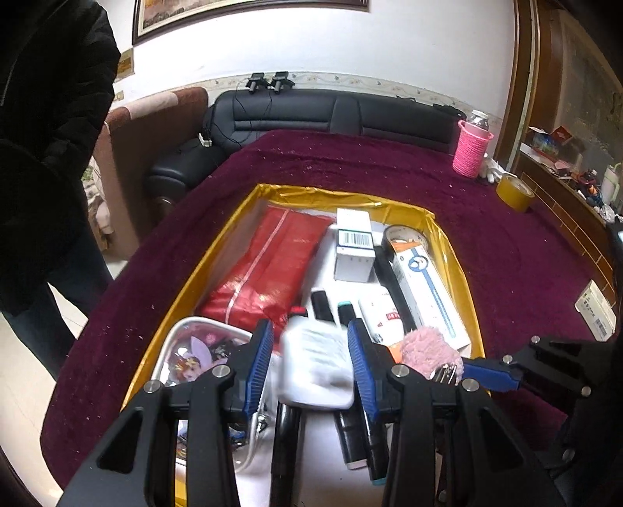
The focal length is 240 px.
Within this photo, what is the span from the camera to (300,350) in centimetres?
12.6

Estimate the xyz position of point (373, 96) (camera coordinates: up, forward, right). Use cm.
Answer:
(107.9, 123.7, 40.3)

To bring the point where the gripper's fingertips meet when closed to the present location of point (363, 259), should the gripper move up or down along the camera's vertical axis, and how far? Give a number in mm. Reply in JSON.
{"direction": "up", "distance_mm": 38}

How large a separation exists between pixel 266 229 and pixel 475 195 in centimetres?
46.3

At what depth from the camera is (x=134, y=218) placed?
3.363 feet

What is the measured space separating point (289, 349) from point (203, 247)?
179 mm

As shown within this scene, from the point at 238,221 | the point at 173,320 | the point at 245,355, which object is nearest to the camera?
the point at 245,355

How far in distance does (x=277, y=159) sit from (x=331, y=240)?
28.2cm

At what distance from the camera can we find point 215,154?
4.117 feet

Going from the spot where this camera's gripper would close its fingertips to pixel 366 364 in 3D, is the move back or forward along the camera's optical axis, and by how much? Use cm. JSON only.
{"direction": "back", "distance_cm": 4.8}

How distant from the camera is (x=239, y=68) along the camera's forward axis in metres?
1.23

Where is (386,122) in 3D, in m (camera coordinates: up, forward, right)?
(0.875, 1.250, 0.470)

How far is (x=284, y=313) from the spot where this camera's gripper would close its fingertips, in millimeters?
47

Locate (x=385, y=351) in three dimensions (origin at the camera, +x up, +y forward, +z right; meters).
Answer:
(-0.036, 0.088, 0.030)

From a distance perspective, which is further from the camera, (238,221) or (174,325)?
(238,221)

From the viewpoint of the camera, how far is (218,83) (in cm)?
130.5

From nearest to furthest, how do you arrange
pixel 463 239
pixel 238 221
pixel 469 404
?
pixel 469 404, pixel 238 221, pixel 463 239

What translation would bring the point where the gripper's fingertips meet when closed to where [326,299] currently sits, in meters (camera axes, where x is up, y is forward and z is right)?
(0.005, 0.065, 0.013)

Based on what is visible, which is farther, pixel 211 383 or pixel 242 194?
pixel 242 194

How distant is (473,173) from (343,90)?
1290 mm

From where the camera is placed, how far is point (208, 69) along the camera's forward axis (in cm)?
122.0

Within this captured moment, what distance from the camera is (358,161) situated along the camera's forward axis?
476 millimetres

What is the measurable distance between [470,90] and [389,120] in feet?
2.66

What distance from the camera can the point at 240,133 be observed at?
1.32 m

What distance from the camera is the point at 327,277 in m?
0.23

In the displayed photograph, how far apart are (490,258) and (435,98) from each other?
1658 mm

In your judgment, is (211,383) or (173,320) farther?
(173,320)
